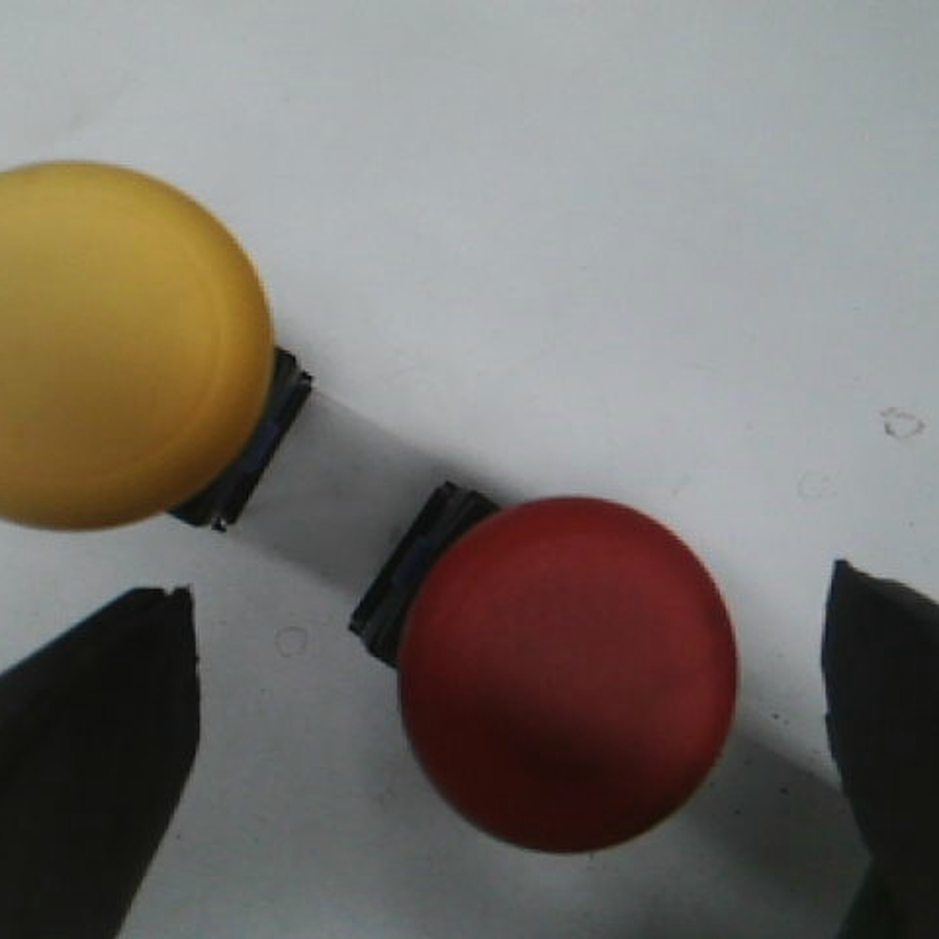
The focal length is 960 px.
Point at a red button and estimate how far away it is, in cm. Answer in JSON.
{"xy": [568, 654], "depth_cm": 10.5}
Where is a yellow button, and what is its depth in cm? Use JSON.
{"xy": [81, 341], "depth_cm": 9.8}
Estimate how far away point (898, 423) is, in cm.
19.9
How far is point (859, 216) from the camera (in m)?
0.20
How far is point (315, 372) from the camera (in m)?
0.18
